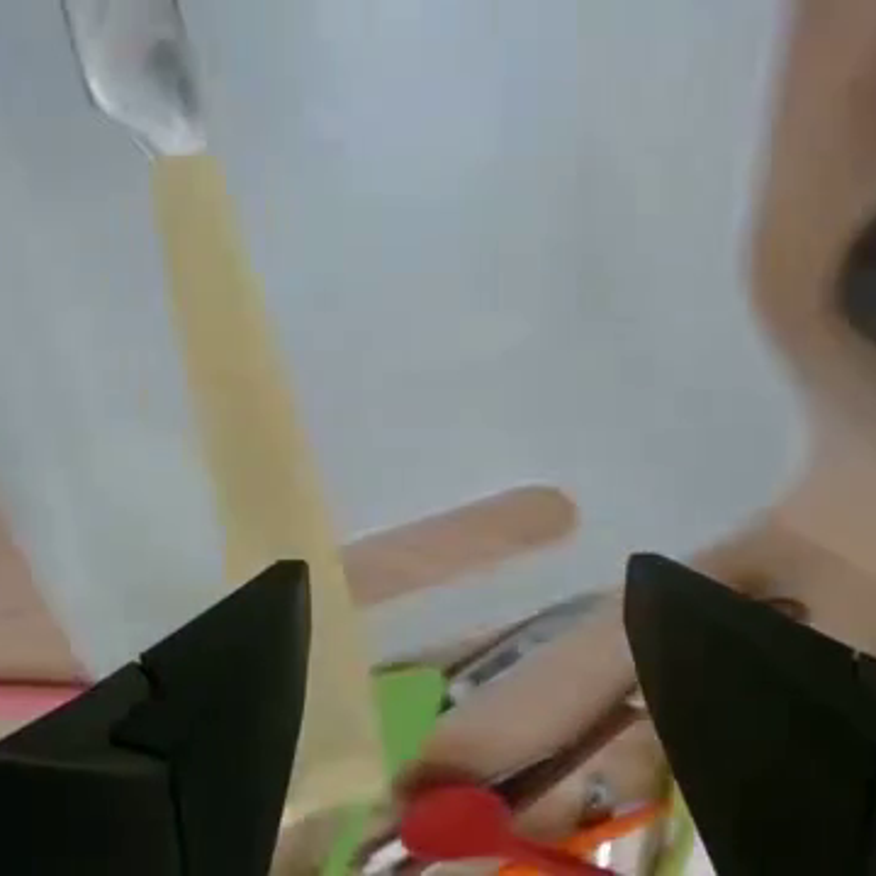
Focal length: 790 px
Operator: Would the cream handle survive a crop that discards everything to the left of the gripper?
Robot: No.
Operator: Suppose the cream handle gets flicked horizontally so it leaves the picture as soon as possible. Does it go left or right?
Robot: Left.
